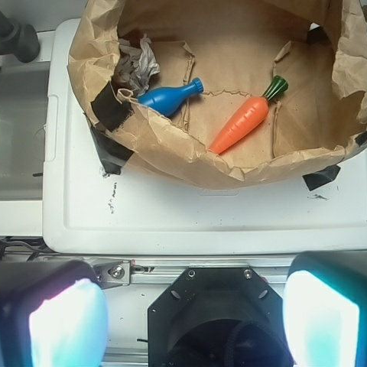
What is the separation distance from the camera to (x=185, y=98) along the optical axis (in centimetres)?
28.6

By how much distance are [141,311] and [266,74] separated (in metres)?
0.316

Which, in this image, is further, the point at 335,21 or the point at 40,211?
the point at 40,211

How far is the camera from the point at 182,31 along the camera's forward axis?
0.990ft

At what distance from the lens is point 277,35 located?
299 millimetres

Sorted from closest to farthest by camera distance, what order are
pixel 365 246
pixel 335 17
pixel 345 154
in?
pixel 345 154 → pixel 335 17 → pixel 365 246

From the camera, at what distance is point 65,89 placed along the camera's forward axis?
305 millimetres

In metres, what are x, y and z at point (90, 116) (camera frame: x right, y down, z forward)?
(-0.069, -0.050, 0.186)

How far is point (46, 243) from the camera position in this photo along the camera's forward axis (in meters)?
0.290

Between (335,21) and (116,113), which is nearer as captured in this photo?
(116,113)

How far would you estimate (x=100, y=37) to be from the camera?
0.201 m

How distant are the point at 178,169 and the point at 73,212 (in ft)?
0.563

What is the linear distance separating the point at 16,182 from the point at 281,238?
0.332m

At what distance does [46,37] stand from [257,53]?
280 millimetres

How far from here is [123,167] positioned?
0.281m

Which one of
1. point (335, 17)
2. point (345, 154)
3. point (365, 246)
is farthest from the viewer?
point (365, 246)

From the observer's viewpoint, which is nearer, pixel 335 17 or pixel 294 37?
pixel 335 17

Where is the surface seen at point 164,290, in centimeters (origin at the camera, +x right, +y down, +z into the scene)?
(-2.2, 12.3, 28.5)

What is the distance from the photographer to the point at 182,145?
0.169 m

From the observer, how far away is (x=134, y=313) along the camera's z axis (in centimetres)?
28.4

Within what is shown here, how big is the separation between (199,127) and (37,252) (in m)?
0.246

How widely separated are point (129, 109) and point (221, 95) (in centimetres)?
16.2

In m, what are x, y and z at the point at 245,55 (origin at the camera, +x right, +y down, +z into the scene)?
(0.075, -0.157, 0.304)
